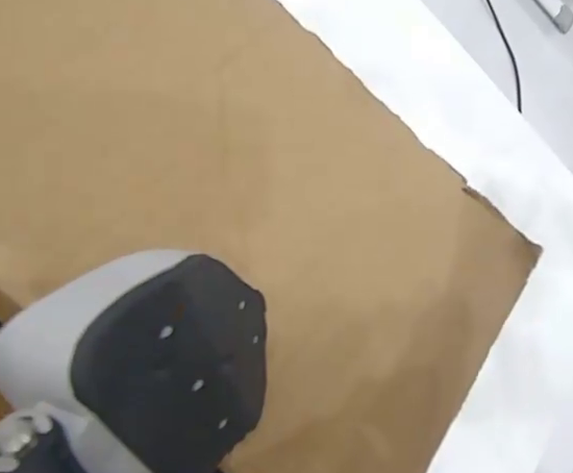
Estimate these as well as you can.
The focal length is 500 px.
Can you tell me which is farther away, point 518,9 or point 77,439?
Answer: point 518,9
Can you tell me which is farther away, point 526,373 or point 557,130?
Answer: point 557,130
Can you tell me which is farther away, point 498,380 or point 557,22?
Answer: point 557,22
